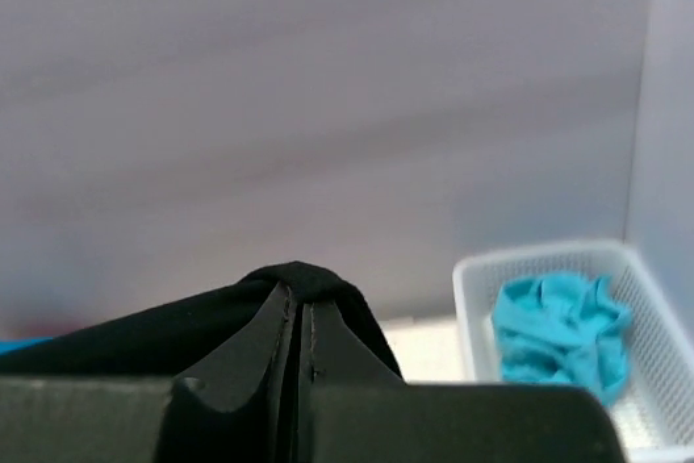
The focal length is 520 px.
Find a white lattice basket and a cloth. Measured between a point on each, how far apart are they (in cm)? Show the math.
White lattice basket: pixel (672, 420), depth ≈ 62.0 cm
Cloth: pixel (560, 325), depth ≈ 68.7 cm
Offset across the image ≈ 15.0 cm
Depth offset = 68.7 − 62.0 = 6.7 cm
Straight-line distance = √(offset across the image² + depth offset²) = √(15.0² + 6.7²) = 16.4 cm
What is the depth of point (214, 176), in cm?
76.8
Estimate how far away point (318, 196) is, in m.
0.78
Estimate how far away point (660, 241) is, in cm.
65.6
